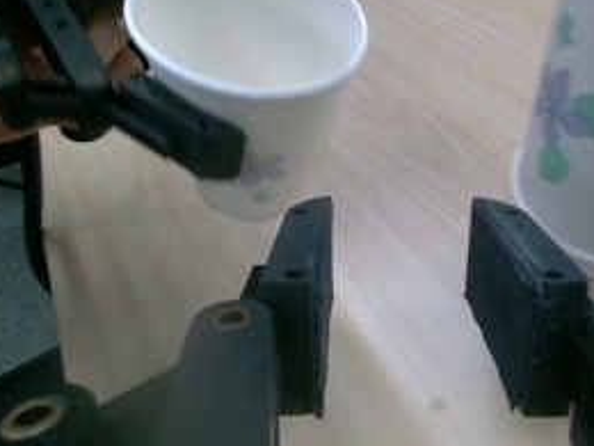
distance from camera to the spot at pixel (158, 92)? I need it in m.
I'd say 0.148 metres.

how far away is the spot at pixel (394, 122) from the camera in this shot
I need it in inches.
Around 13.6 inches.

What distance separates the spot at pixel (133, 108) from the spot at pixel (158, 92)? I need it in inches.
Straight line: 0.4 inches.

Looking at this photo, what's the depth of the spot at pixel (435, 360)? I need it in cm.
About 22.8 centimetres.

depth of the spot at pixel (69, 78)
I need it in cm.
That's 14.7 centimetres.

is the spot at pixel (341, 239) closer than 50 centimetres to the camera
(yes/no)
yes

